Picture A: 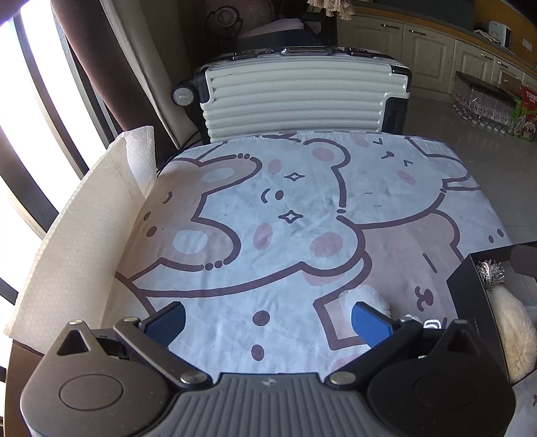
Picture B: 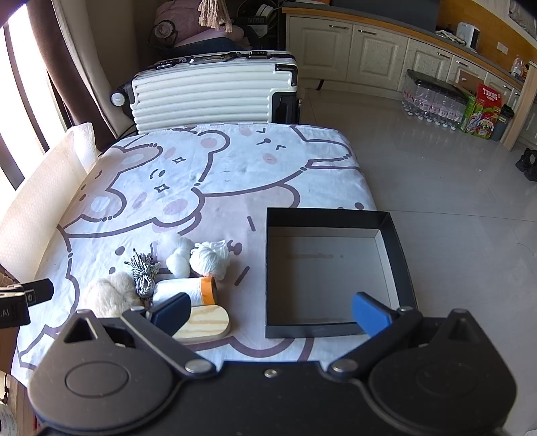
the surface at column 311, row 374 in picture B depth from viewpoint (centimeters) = 5
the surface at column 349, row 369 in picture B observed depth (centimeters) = 5
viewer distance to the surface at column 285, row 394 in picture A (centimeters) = 4
